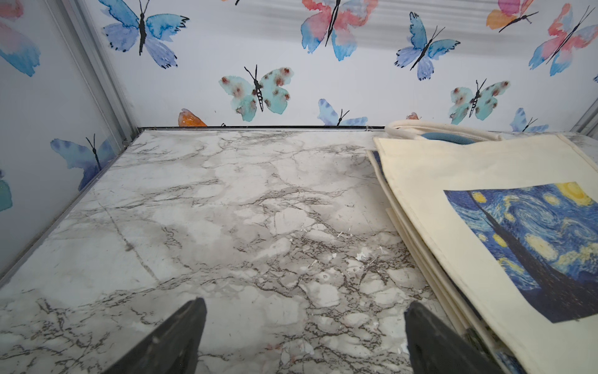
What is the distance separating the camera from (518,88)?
52.3cm

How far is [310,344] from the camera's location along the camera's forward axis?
0.170 m

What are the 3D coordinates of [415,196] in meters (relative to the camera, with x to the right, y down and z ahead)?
(0.131, 0.006, 0.243)

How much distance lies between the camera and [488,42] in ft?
1.490

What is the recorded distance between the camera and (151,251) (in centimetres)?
22.1

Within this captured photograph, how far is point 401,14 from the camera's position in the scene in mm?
407

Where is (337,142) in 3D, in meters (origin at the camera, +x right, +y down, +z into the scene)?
(0.074, -0.091, 0.430)

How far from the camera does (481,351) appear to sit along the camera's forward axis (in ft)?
0.518

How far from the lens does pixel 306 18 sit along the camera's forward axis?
388 millimetres

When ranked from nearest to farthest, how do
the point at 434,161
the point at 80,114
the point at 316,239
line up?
the point at 316,239 → the point at 434,161 → the point at 80,114

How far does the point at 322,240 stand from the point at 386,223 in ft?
0.298

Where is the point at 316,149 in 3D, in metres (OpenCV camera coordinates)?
(0.029, -0.074, 0.406)

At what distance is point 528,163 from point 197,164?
51.3 cm

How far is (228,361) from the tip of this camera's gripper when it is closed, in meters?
0.110

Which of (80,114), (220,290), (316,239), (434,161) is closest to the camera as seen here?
(220,290)

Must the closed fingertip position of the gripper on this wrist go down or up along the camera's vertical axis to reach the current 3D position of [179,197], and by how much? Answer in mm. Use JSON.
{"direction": "up", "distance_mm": 42}

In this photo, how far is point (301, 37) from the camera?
0.404 m

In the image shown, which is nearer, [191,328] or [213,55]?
[191,328]

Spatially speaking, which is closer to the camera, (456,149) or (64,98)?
(456,149)

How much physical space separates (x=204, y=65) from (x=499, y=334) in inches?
20.49

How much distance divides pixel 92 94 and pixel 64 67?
0.045m

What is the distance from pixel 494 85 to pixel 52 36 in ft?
2.854

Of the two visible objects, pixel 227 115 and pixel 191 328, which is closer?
pixel 191 328

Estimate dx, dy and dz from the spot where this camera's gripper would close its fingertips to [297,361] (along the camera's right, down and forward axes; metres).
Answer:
(-0.003, 0.073, 0.066)

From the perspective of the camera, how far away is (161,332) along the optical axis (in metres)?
0.071

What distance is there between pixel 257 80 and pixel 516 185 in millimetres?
458

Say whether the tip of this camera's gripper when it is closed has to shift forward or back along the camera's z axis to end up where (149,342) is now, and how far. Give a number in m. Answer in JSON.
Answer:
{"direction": "back", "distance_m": 0.029}
